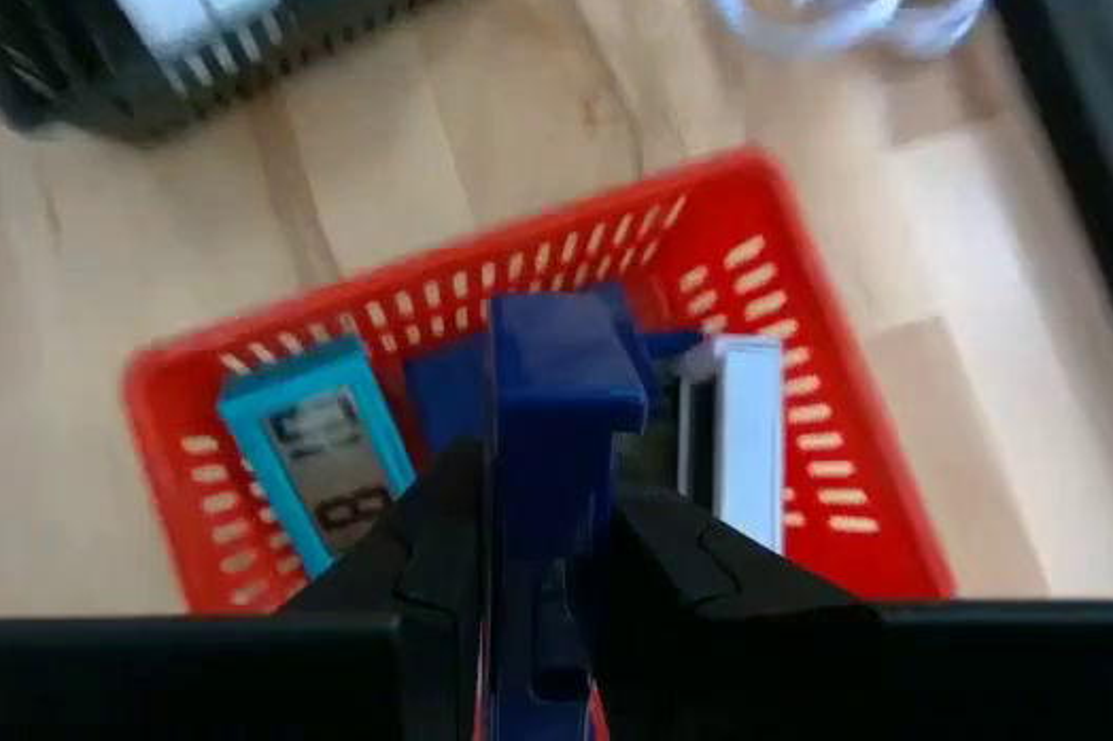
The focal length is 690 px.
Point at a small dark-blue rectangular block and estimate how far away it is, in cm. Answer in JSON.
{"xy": [559, 393], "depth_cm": 7.0}
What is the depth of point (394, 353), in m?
0.181
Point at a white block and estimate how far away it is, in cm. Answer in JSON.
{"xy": [748, 444], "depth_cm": 16.4}
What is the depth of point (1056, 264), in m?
0.216
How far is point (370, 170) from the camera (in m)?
0.210
